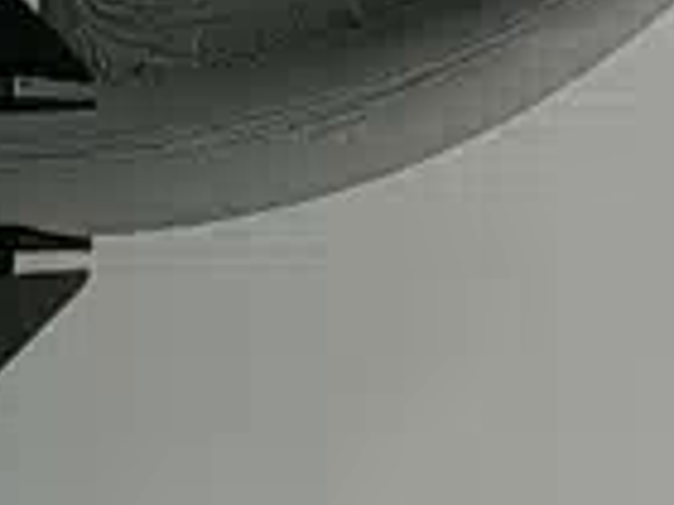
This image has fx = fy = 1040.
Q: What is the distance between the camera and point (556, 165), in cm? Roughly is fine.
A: Point (556, 165) sits about 36 cm away.
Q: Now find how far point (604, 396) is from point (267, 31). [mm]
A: I get 243 mm.
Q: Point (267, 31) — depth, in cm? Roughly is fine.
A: Close to 15 cm.
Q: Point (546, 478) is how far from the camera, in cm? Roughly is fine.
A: I'd estimate 36 cm.
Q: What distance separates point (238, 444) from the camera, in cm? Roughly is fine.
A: About 38 cm from the camera.
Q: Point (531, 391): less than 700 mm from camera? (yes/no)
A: Yes.
